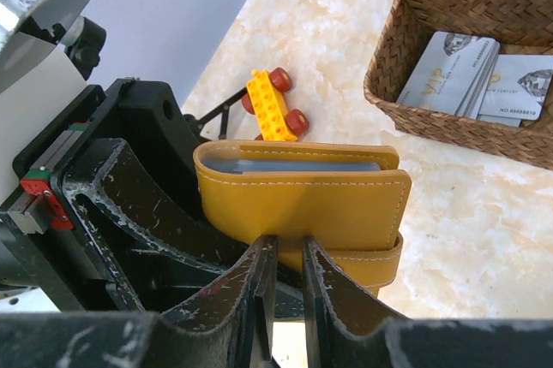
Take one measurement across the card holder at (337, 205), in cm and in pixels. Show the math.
Real span ~ 7.2 cm
Edge pixels: (204, 211), (400, 221)
Apparent span = sqrt((400 - 204)**2 + (221 - 211)**2) = 196 px
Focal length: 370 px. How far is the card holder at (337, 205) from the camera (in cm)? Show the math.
Depth = focal length * real span / apparent span = 370 * 7.2 / 196 = 13.6 cm
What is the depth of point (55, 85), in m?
0.12
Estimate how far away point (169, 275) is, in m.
0.15
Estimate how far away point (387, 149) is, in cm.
13.3
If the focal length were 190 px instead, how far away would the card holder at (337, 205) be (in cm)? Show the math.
Depth = focal length * real span / apparent span = 190 * 7.2 / 196 = 7.0 cm
